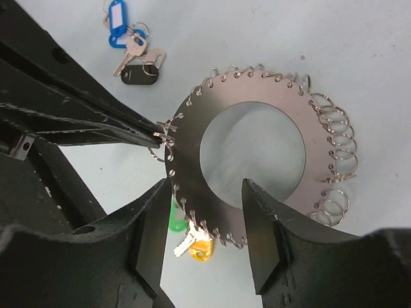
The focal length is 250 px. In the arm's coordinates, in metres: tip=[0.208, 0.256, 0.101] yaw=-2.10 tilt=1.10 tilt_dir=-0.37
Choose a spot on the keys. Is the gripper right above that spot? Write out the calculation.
Keys: at (134, 50)
Where the gripper would land: (236, 190)
Offset right in the picture ≈ -0.108 m
Offset up in the picture ≈ 0.156 m
Picture right, in the arm's axes = (cos(yaw), sin(yaw)) = (cos(-2.10), sin(-2.10)) = (-0.505, -0.863)
Picture up, in the arm's axes = (-sin(yaw), cos(yaw)) = (0.863, -0.505)
Move = offset right * picture right + offset up * picture up = -0.108 * (-0.505, -0.863) + 0.156 * (0.863, -0.505) = (0.189, 0.014) m
Goal = tip + move = (0.208, 0.256) + (0.189, 0.014) = (0.397, 0.270) m
Distance to move = sqrt(0.189^2 + 0.014^2) = 0.190 m
Lined up (within 0.02 m)? 0.190 >= 0.02, so no
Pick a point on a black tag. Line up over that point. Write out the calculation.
Black tag: at (139, 73)
Where the gripper would land: (236, 190)
Offset right in the picture ≈ -0.099 m
Offset up in the picture ≈ 0.126 m
Picture right, in the arm's axes = (cos(yaw), sin(yaw)) = (cos(-2.10), sin(-2.10)) = (-0.505, -0.863)
Picture up, in the arm's axes = (-sin(yaw), cos(yaw)) = (0.863, -0.505)
Move = offset right * picture right + offset up * picture up = -0.099 * (-0.505, -0.863) + 0.126 * (0.863, -0.505) = (0.159, 0.022) m
Goal = tip + move = (0.208, 0.256) + (0.159, 0.022) = (0.367, 0.278) m
Distance to move = sqrt(0.159^2 + 0.022^2) = 0.161 m
Already lined up (within 0.02 m)? 0.161 >= 0.02, so no
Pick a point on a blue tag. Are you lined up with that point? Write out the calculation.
Blue tag: at (118, 14)
Where the gripper would land: (236, 190)
Offset right in the picture ≈ -0.129 m
Offset up in the picture ≈ 0.203 m
Picture right, in the arm's axes = (cos(yaw), sin(yaw)) = (cos(-2.10), sin(-2.10)) = (-0.505, -0.863)
Picture up, in the arm's axes = (-sin(yaw), cos(yaw)) = (0.863, -0.505)
Move = offset right * picture right + offset up * picture up = -0.129 * (-0.505, -0.863) + 0.203 * (0.863, -0.505) = (0.240, 0.009) m
Goal = tip + move = (0.208, 0.256) + (0.240, 0.009) = (0.448, 0.265) m
Distance to move = sqrt(0.240^2 + 0.009^2) = 0.240 m
Lined up (within 0.02 m)? 0.240 >= 0.02, so no
